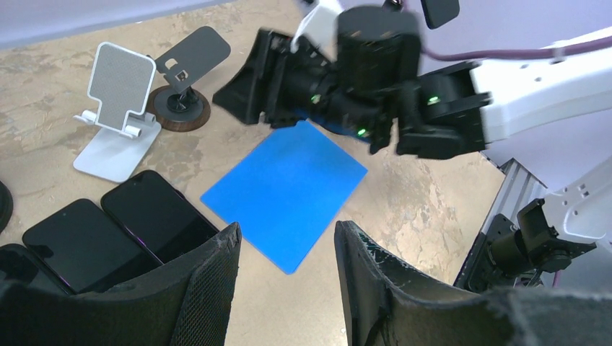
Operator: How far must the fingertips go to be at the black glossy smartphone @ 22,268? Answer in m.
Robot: 0.325 metres
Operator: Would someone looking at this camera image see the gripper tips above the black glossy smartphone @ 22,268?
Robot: yes
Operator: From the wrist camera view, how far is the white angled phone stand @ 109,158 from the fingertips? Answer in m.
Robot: 0.356 metres
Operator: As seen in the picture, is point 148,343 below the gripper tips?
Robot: yes
